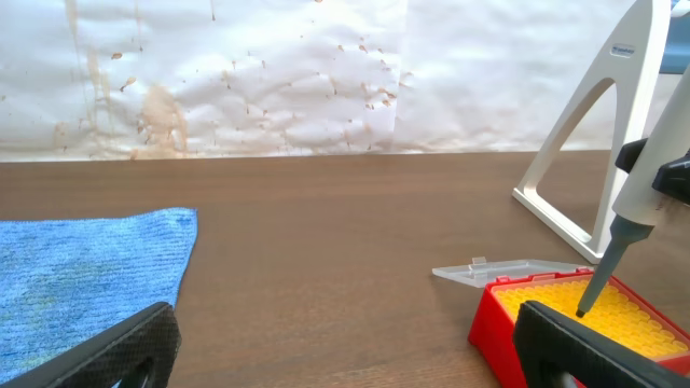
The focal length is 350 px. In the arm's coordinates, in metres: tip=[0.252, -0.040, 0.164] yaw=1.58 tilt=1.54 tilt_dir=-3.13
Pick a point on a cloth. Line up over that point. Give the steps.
Cloth: at (86, 269)
Going straight down, the gripper lands: below the image
Gap right in the image ≈ -0.245 m
Gap up in the image ≈ 0.176 m
Image right, in the arm's axes = (cos(yaw), sin(yaw)) = (cos(1.58), sin(1.58)) = (-0.009, 1.000)
Image up, in the arm's axes = (-sin(yaw), cos(yaw)) = (-1.000, -0.009)
Move = gap right × image right + gap up × image up = -0.245 × (-0.009, 1.000) + 0.176 × (-1.000, -0.009) = (-0.174, -0.247) m
New position = tip + move = (0.252, -0.040) + (-0.174, -0.247) = (0.078, -0.287) m
Length of the move = √((-0.174)² + (-0.247)²) = 0.302 m
Lined up already (within 0.02 m)? 0.302 ≥ 0.02, so no
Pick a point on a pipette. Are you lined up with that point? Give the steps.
Pipette: at (638, 178)
Going straight down, the gripper lands: below the image
Gap right in the image ≈ 0.172 m
Gap up in the image ≈ 0.133 m
Image right, in the arm's axes = (cos(yaw), sin(yaw)) = (cos(1.58), sin(1.58)) = (-0.009, 1.000)
Image up, in the arm's axes = (-sin(yaw), cos(yaw)) = (-1.000, -0.009)
Move = gap right × image right + gap up × image up = 0.172 × (-0.009, 1.000) + 0.133 × (-1.000, -0.009) = (-0.135, 0.171) m
New position = tip + move = (0.252, -0.040) + (-0.135, 0.171) = (0.117, 0.131) m
Length of the move = √((-0.135)² + 0.171²) = 0.218 m
Lined up (within 0.02 m)? 0.218 ≥ 0.02, so no
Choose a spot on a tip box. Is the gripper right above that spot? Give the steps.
Tip box: at (604, 315)
Going straight down, the gripper lands: below the image
Gap right in the image ≈ 0.202 m
Gap up in the image ≈ 0.134 m
Image right, in the arm's axes = (cos(yaw), sin(yaw)) = (cos(1.58), sin(1.58)) = (-0.009, 1.000)
Image up, in the arm's axes = (-sin(yaw), cos(yaw)) = (-1.000, -0.009)
Move = gap right × image right + gap up × image up = 0.202 × (-0.009, 1.000) + 0.134 × (-1.000, -0.009) = (-0.136, 0.201) m
New position = tip + move = (0.252, -0.040) + (-0.136, 0.201) = (0.116, 0.161) m
Length of the move = √((-0.136)² + 0.201²) = 0.243 m
Lined up (within 0.02 m)? 0.243 ≥ 0.02, so no
